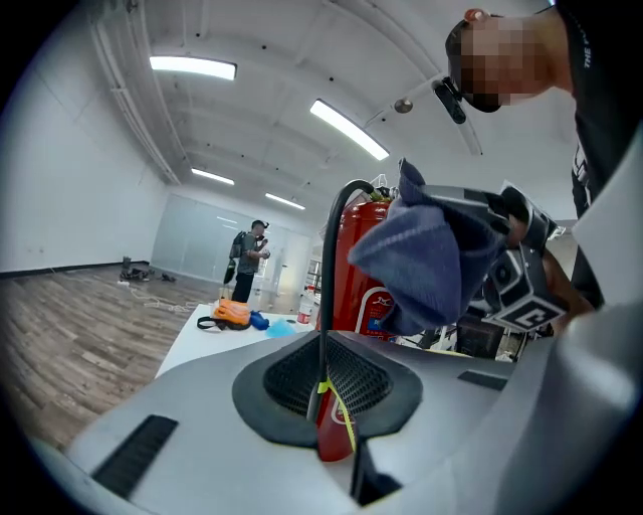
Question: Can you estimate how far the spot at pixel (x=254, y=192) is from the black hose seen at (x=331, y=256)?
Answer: Just about 551.6 centimetres.

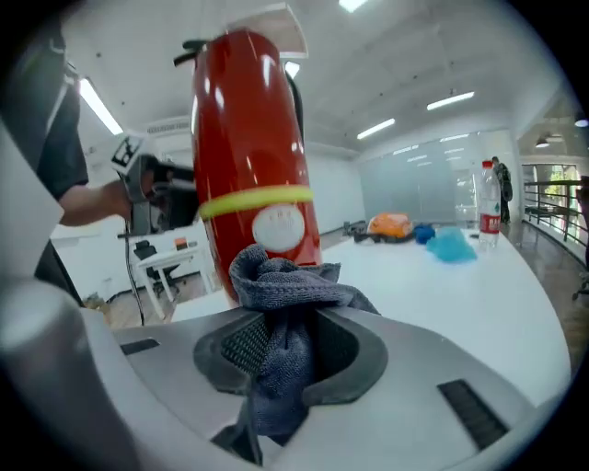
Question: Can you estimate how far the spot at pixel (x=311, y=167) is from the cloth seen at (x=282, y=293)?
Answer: Just about 454.9 centimetres.

